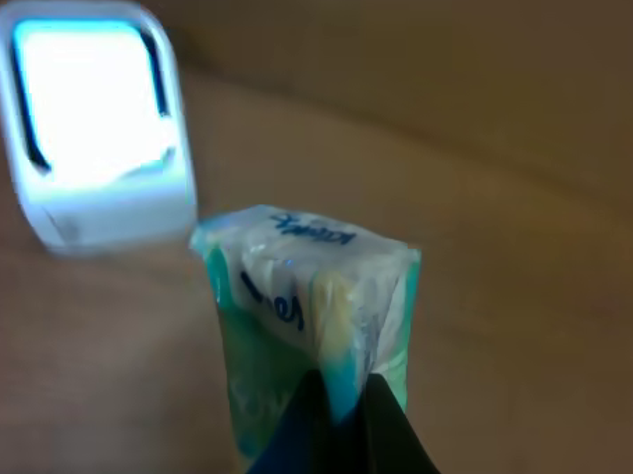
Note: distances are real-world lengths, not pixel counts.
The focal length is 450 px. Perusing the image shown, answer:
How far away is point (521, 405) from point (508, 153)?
218 mm

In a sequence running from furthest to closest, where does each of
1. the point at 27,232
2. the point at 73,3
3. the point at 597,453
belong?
the point at 597,453 > the point at 27,232 > the point at 73,3

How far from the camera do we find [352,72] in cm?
38.8

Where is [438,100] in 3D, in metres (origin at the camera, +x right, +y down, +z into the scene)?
(0.112, -0.125, 0.401)

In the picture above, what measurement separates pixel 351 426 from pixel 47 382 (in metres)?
0.26

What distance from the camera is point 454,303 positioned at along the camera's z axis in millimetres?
342

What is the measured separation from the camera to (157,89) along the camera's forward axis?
26.1cm

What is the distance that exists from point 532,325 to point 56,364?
1.091 feet

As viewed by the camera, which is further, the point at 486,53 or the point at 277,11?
the point at 486,53

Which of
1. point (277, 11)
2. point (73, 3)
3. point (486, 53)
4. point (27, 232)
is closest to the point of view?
point (73, 3)

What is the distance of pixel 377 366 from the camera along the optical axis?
94 mm

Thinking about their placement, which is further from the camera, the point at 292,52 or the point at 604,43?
the point at 604,43

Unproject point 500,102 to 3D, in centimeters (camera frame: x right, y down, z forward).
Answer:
(17.7, -13.0, 41.6)

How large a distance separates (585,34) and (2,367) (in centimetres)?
60.4

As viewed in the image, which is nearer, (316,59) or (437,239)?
(437,239)

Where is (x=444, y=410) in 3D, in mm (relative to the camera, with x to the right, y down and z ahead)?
(91, 123, 314)

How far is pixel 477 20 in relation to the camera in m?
0.44

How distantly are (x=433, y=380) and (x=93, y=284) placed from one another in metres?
0.24

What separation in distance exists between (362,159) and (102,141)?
190 mm

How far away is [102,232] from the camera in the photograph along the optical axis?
0.939ft

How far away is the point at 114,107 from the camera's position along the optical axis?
255mm

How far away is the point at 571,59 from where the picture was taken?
45.8cm

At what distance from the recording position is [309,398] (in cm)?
8.0
